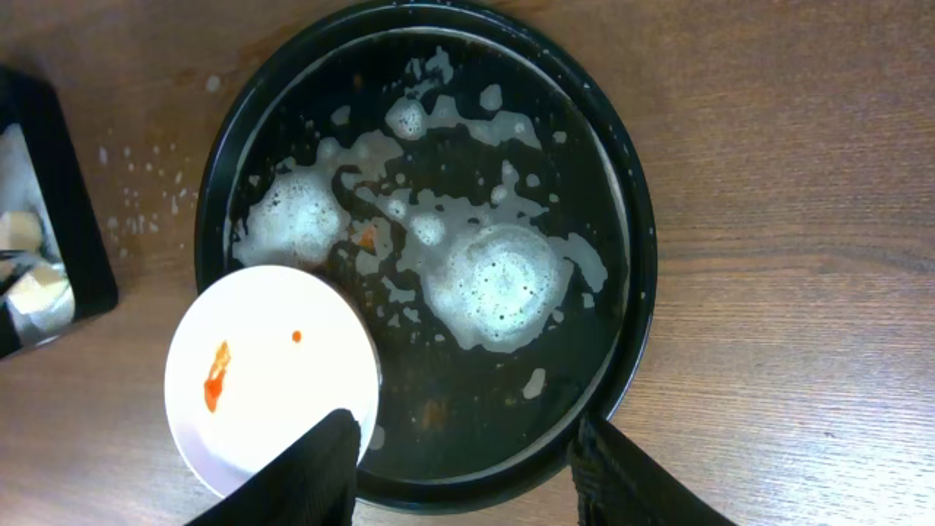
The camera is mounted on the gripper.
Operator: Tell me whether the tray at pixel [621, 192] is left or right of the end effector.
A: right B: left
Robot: A: right
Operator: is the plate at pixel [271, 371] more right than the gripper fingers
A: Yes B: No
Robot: B: No
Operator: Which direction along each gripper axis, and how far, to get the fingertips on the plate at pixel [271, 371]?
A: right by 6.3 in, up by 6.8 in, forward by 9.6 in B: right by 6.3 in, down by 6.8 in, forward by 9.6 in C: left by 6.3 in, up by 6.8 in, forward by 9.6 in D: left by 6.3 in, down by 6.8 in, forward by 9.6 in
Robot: D: left by 6.3 in, down by 6.8 in, forward by 9.6 in
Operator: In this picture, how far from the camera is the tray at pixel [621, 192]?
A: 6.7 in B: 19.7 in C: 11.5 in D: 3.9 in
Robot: C: 11.5 in
